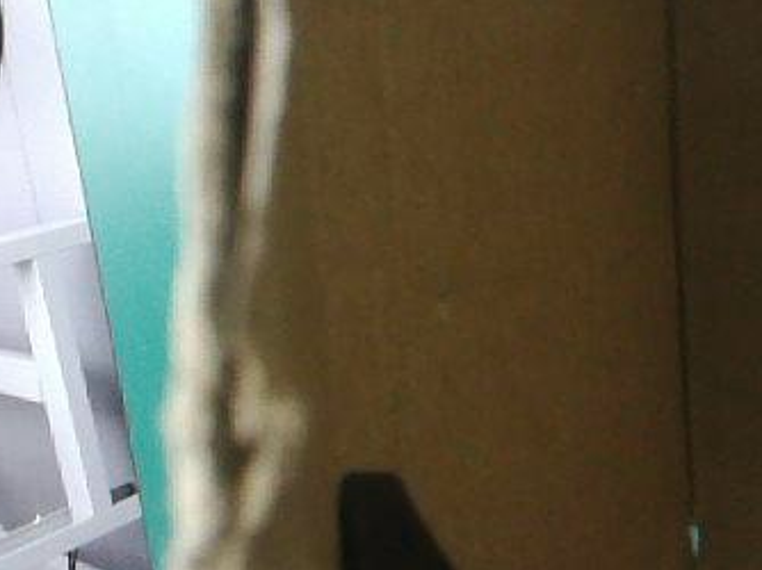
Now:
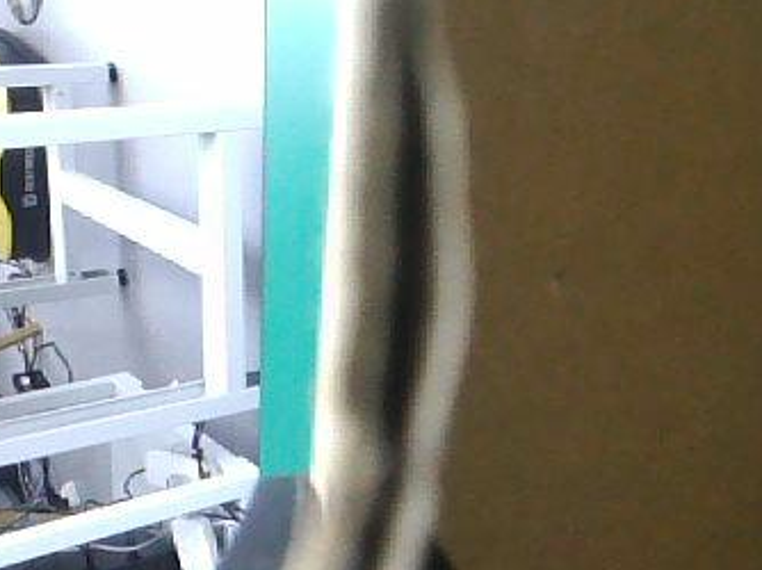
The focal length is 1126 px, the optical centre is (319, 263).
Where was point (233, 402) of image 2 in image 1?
[103, 521]
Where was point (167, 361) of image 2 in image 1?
[25, 499]
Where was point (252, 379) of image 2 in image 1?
[117, 495]
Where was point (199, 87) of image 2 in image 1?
[3, 218]
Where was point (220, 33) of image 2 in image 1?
[14, 161]
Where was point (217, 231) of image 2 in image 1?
[52, 355]
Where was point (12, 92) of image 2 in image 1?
out of view
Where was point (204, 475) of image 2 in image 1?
out of view
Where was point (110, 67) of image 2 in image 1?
out of view
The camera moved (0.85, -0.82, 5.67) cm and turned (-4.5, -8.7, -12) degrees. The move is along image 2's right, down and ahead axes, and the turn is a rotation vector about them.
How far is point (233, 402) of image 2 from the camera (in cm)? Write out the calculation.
In image 1: (103, 521)
Lens distortion: small
Corrected for the turn = (103, 521) rotated by (4.5, 8.7, 12) degrees = (239, 395)
Disparity in y = 395 − 402 = -7 px, too small to triangulate
Depth ≈ 249.1 cm
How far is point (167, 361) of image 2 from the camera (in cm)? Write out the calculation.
In image 1: (25, 499)
Lens distortion: small
Corrected for the turn = (25, 499) rotated by (4.5, 8.7, 12) degrees = (172, 357)
Disparity in x = 172 − 167 = 5 px, too small to triangulate
Depth ≈ 307.9 cm
